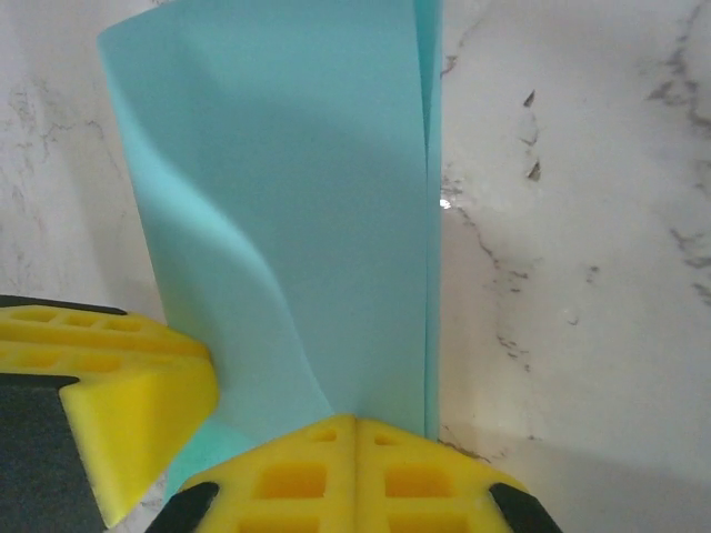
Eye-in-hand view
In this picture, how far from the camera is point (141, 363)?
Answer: About 11.0 cm from the camera.
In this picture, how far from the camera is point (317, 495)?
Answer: About 7.1 cm from the camera.
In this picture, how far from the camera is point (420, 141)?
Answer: About 7.5 cm from the camera.
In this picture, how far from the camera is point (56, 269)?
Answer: About 22.6 cm from the camera.
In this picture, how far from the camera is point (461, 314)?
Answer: About 7.5 cm from the camera.
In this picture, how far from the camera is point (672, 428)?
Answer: About 5.7 cm from the camera.
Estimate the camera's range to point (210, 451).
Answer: Roughly 14.0 cm from the viewpoint.
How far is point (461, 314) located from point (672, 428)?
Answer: Around 3.2 cm, point to point.
